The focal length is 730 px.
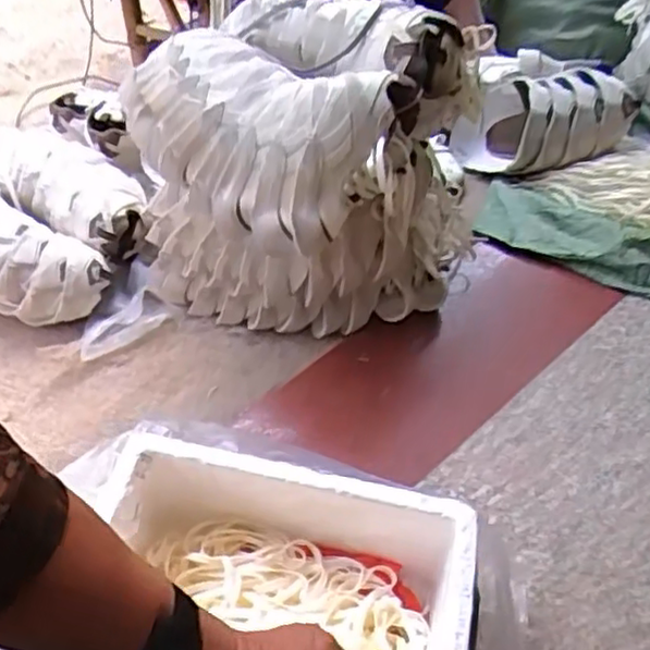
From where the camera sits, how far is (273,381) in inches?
38.53

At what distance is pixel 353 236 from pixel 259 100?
8.22 inches

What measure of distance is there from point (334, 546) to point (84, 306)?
554 millimetres

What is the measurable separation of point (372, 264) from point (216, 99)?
286 millimetres

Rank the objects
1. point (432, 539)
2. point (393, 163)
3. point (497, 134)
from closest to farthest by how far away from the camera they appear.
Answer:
point (432, 539)
point (393, 163)
point (497, 134)

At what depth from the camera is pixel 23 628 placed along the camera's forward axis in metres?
0.37

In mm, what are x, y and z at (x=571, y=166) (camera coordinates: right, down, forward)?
(383, -247, 1223)

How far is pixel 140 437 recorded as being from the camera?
0.70m

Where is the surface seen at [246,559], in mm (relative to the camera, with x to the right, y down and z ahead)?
(-78, 235, 718)

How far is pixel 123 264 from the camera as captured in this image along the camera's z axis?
45.61 inches

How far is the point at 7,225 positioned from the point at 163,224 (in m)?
0.25

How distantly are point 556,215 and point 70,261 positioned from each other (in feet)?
2.41

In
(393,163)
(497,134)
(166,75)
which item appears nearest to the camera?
(393,163)

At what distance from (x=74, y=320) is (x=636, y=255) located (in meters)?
0.82

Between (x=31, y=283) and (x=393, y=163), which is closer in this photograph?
(x=393, y=163)

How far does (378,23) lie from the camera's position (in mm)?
919

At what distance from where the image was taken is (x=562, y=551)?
0.82 meters

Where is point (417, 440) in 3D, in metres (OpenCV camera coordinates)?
(0.121, 0.153, 0.979)

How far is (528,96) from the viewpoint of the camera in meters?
1.27

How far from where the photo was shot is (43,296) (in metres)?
1.04

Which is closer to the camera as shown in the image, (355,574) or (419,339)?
(355,574)

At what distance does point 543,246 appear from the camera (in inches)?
44.71
